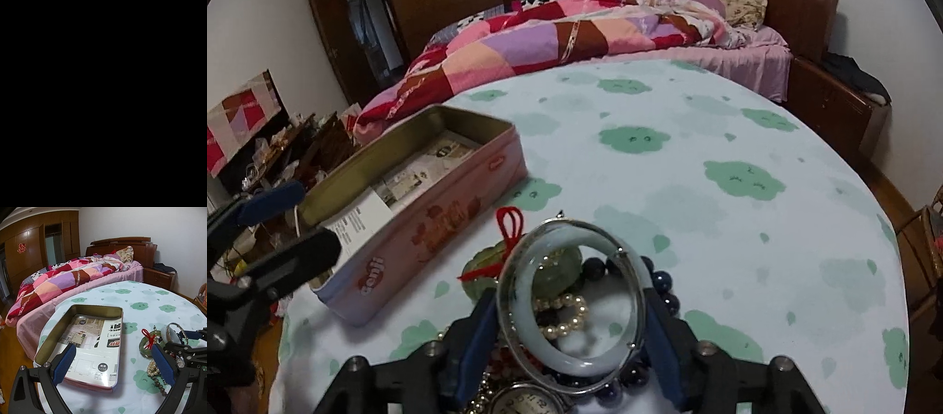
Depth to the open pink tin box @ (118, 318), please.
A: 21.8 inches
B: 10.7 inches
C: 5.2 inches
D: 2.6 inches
B
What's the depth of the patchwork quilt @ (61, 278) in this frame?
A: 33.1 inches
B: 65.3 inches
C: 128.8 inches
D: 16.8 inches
A
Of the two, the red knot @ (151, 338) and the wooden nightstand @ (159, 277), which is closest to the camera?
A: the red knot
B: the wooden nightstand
A
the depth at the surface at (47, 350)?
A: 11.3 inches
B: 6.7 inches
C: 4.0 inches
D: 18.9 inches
B
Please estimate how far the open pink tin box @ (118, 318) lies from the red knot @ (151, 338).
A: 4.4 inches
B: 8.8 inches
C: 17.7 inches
A
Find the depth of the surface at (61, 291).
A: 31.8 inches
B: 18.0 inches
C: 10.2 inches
A
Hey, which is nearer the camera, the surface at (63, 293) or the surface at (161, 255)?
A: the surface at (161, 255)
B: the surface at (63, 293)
B
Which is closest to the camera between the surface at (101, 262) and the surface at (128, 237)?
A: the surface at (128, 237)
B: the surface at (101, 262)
B
